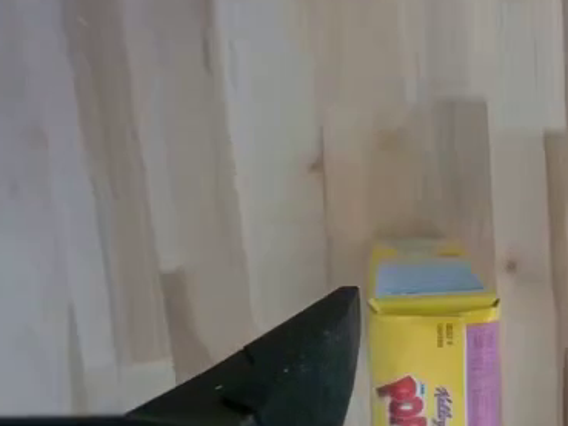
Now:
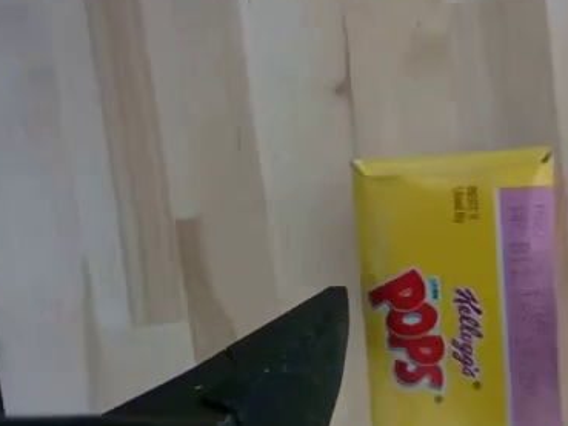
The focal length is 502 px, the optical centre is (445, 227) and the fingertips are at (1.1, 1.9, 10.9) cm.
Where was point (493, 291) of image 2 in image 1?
[459, 388]
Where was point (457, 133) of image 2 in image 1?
[412, 209]
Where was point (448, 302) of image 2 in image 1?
[431, 396]
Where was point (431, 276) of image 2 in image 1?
[421, 379]
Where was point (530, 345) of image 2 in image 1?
[481, 420]
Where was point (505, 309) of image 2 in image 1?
[467, 399]
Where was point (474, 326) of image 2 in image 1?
[447, 410]
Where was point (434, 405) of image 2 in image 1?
out of view
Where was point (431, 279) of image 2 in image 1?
[420, 381]
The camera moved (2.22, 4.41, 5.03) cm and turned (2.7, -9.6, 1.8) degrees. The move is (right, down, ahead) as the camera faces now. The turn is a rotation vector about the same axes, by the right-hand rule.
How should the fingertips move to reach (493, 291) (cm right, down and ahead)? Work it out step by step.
Match in image 1: (459, 388)
Lens distortion: small
With the camera's turn undone = (459, 388) rotated by (-2.7, 9.6, -1.8) degrees = (551, 416)
Disparity in y = 416 − 291 = 125 px
Pixels from centre = 416 − 227 = 189 px
Depth = (focal length × move down − pixels from centre × move ahead) / disparity = (502 × 4.41 − 189 × 5.03) / 125 = (2213.82 − 950.67) / 125 = 1263.15 / 125 = 10.1 cm
Right of the camera = (x − centre x) × depth / focal length = (493 − 445) × 10.1 / 502 = 1.0 cm
Down from the camera = (y − centre y) × depth / focal length = (291 − 227) × 10.1 / 502 = 1.3 cm
From the fingertips = (right, down, depth) − fingertips = (1.0, 1.3, 10.1) − (1.1, 1.9, 10.9) = (-0.1, -0.6, -0.8) cm
Between the fingers? yes
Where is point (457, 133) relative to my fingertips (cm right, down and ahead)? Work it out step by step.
Match in image 1: (412, 209)
Lens distortion: small
With the camera's turn undone = (412, 209) rotated by (-2.7, 9.6, -1.8) degrees = (496, 232)
Disparity in y = 232 − 133 = 99 px
Pixels from centre = 232 − 227 = 5 px
Depth = (focal length × move down − pixels from centre × move ahead) / disparity = (502 × 4.41 − 5 × 5.03) / 99 = (2213.82 − 25.15) / 99 = 2188.67 / 99 = 22.1 cm
Right of the camera = (x − centre x) × depth / focal length = (457 − 445) × 22.1 / 502 = 0.5 cm
Down from the camera = (y − centre y) × depth / focal length = (133 − 227) × 22.1 / 502 = -4.1 cm
From the fingertips = (right, down, depth) − fingertips = (0.5, -4.1, 22.1) − (1.1, 1.9, 10.9) = (-0.6, -6.0, 11.2) cm
Between the fingers? no
